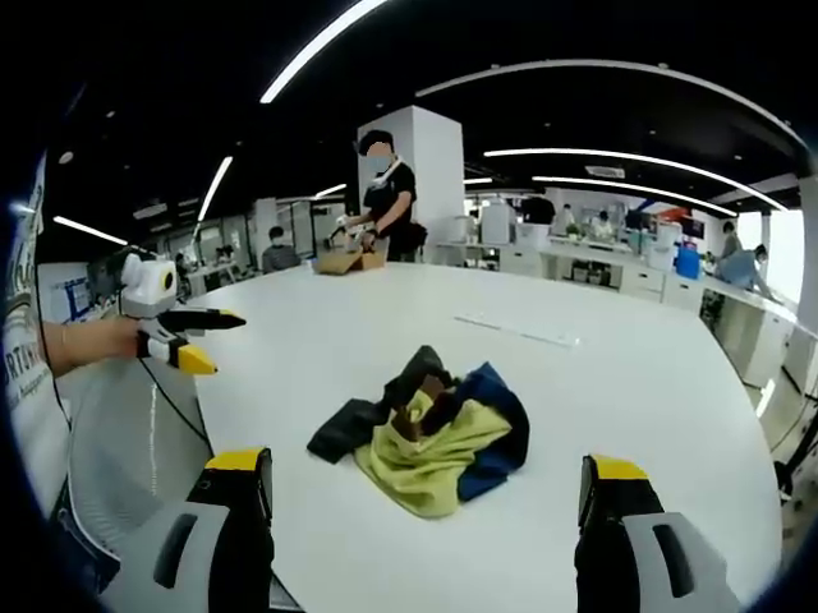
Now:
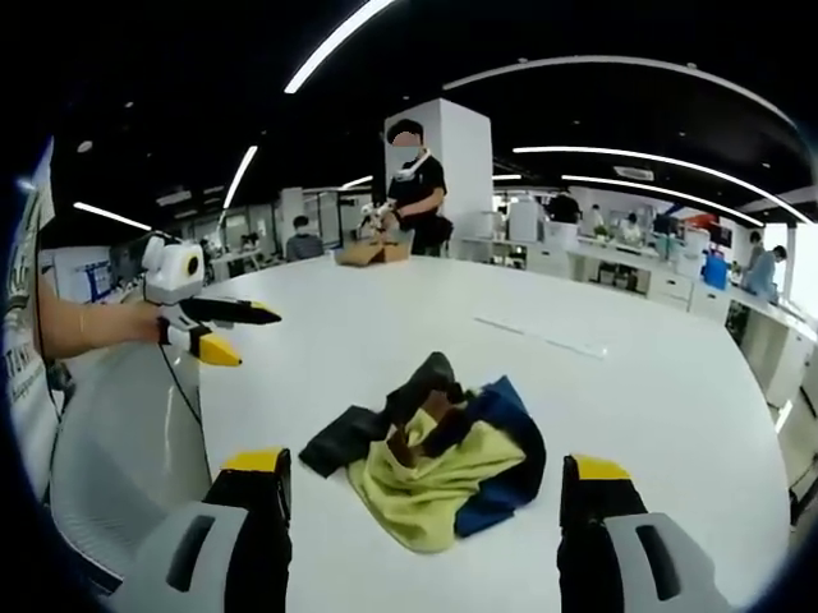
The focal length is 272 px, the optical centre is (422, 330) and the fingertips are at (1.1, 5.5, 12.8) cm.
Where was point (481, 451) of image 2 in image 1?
[472, 425]
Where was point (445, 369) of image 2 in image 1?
[434, 359]
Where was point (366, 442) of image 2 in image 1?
[369, 428]
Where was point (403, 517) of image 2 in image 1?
[411, 488]
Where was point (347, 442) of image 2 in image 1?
[350, 431]
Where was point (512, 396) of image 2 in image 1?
[495, 377]
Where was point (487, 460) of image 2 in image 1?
[479, 432]
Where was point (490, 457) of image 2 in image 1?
[481, 430]
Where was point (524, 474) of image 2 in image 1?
[512, 443]
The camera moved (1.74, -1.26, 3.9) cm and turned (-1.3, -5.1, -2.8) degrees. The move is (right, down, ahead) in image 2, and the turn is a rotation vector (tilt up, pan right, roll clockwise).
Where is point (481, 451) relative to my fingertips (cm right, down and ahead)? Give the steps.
Match in image 1: (472, 425)
Lens distortion: too large to triangulate
Depth ~ 21.0 cm
Right of the camera ~ 5.0 cm
Down from the camera ~ 10.3 cm
From the fingertips = (right, down, depth) - fingertips = (5.0, 10.3, 21.0) - (1.1, 5.5, 12.8) = (3.9, 4.8, 8.2) cm
Between the fingers? no
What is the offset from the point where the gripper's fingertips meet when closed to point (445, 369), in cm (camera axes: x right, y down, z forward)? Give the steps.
Match in image 1: (434, 359)
Lens distortion: small
Without the rotation = (434, 359) rotated by (1.3, 5.1, 2.8) degrees = (457, 354)
Disparity in y = 354 - 369 = -15 px
Pixels from centre = 354 - 330 = 24 px
Depth = (focal length * move down - pixels from centre * move ahead) / disparity = (272 * (-1.26) - 24 * 3.9) / (-15) = (-342.72 - 93.6) / (-15) = -436.32 / (-15) = 29.1 cm
Right of the camera = (x - centre x) * depth / focal length = (445 - 422) * 29.1 / 272 = 2.5 cm
Down from the camera = (y - centre y) * depth / focal length = (369 - 330) * 29.1 / 272 = 4.2 cm
From the fingertips = (right, down, depth) - fingertips = (2.5, 4.2, 29.1) - (1.1, 5.5, 12.8) = (1.4, -1.3, 16.3) cm
Between the fingers? no
